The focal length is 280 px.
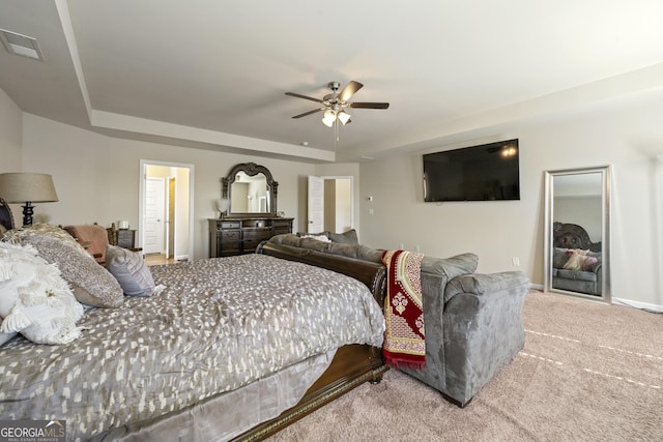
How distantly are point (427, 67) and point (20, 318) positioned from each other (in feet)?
11.2

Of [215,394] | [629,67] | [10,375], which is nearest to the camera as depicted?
[10,375]

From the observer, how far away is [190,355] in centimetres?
115

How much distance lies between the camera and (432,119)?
448 centimetres

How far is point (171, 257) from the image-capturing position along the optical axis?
681 centimetres

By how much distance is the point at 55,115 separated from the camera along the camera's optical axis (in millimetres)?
3549

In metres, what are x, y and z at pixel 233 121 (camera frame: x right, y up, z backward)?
(-1.58, 1.61, -4.52)

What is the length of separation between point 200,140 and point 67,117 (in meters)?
1.70

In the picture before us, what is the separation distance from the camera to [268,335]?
4.54 ft

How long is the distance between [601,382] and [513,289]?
3.05 feet

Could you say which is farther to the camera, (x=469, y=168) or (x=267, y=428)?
(x=469, y=168)

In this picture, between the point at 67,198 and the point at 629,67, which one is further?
the point at 67,198

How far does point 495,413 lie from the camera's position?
1.65 meters

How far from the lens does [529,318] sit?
308 cm

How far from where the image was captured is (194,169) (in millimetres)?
5500

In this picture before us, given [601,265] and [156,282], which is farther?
[601,265]

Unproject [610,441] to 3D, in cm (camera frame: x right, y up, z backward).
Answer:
(145, -114, -145)

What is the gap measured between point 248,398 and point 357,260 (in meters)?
1.15

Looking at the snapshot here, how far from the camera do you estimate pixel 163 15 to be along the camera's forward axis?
2.11 meters

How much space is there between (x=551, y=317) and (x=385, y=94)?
3.22 metres

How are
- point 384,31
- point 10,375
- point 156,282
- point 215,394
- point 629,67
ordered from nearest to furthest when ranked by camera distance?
1. point 10,375
2. point 215,394
3. point 156,282
4. point 384,31
5. point 629,67

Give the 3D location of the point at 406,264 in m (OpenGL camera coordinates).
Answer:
(0.50, -0.29, -1.86)

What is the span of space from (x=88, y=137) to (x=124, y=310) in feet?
14.2
